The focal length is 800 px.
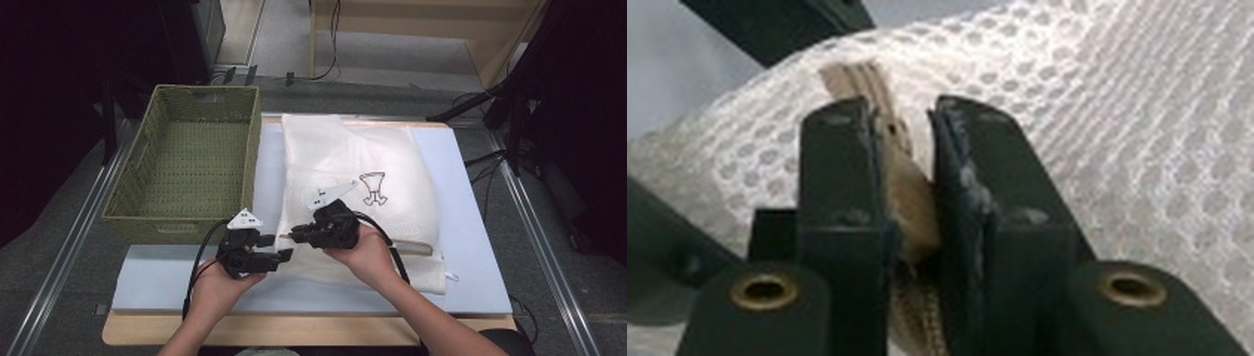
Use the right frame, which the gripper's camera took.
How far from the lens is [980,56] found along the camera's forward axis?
126 millimetres

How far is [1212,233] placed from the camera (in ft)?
0.371

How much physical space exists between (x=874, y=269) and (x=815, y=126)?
0.90 inches

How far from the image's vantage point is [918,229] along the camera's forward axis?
0.095 m

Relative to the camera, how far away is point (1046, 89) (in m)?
0.126

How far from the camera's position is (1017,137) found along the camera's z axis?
9.2 cm

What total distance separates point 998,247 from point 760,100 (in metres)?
0.064

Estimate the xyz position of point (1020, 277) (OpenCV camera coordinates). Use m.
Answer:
(0.007, 0.009, 0.077)

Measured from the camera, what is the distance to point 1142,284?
2.96 inches

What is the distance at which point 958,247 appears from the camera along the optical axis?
3.42 inches

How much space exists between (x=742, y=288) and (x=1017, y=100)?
0.222ft

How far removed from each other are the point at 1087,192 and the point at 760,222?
52 millimetres

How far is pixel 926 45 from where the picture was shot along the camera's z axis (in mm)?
125

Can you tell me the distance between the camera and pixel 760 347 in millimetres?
62

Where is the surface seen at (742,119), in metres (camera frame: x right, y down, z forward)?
(-0.032, -0.010, 0.127)

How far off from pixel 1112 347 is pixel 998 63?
0.068 metres

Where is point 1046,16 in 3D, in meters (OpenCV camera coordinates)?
(0.016, -0.026, 0.127)

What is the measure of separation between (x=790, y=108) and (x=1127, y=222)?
0.053 m
